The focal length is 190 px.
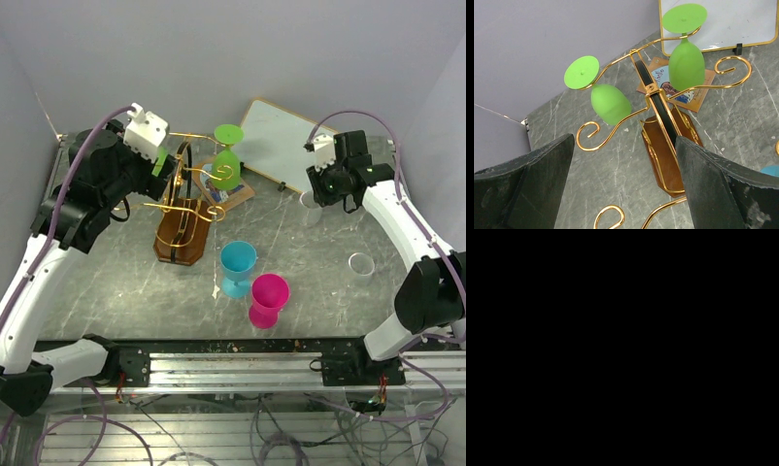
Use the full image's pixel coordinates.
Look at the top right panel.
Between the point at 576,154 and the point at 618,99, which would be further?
the point at 576,154

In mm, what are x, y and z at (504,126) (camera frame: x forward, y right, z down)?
(639, -418, 38)

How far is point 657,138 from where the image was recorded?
0.497m

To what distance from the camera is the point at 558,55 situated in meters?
0.577

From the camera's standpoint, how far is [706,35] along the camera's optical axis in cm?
52.9

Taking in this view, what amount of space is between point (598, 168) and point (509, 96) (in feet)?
1.252

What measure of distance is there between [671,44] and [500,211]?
0.585m

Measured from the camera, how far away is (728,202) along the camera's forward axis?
72mm

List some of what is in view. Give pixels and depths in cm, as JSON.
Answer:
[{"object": "orange card", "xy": [661, 78], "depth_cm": 57.3}, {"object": "rack", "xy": [662, 112], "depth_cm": 23.1}]

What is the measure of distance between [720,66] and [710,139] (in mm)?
219

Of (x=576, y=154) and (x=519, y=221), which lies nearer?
(x=519, y=221)

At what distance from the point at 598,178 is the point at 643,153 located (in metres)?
0.150

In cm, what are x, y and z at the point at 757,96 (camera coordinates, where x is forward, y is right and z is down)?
(47.1, 33.6, -4.9)

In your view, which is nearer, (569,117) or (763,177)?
(763,177)

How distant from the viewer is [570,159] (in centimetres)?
14.3

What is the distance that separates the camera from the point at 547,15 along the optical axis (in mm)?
472

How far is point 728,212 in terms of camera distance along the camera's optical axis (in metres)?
0.072

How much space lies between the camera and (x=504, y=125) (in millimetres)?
640
